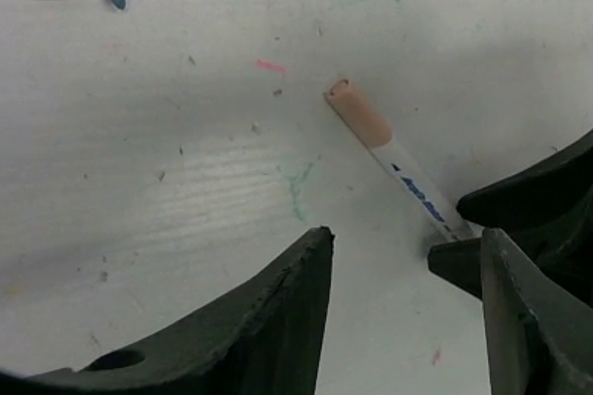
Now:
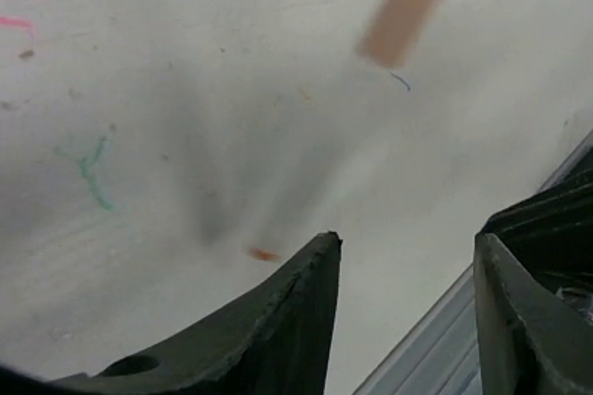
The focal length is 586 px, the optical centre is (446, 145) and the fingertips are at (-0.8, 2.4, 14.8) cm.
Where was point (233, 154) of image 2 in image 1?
[401, 195]
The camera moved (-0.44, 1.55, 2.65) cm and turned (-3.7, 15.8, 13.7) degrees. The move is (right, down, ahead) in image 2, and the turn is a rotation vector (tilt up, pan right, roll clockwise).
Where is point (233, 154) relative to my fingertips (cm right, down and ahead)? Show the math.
Match in image 1: (401, 195)
Lens distortion: small
Corrected for the turn = (401, 195) rotated by (3.7, -15.8, -13.7) degrees = (242, 189)
Shift in y = 189 - 154 = 35 px
Pixels from centre = 189 - 145 = 44 px
Depth = (focal length * move down - pixels from centre * move ahead) / shift = (586 * 1.55 - 44 * 2.65) / 35 = (908.3 - 116.6) / 35 = 791.7 / 35 = 22.6 cm
Right of the camera = (x - centre x) * depth / focal length = (233 - 446) * 22.6 / 586 = -8.2 cm
Down from the camera = (y - centre y) * depth / focal length = (154 - 145) * 22.6 / 586 = 0.3 cm
From the fingertips = (right, down, depth) - fingertips = (-8.2, 0.3, 22.6) - (-0.8, 2.4, 14.8) = (-7.4, -2.1, 7.8) cm
Would the fingertips close on that exact spot? no
